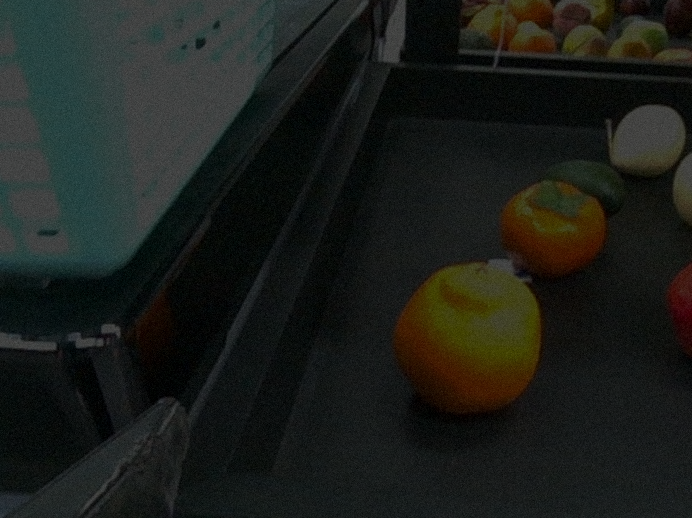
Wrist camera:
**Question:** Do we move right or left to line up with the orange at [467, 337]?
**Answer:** right

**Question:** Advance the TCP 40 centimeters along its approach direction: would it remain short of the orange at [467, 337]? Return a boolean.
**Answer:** false

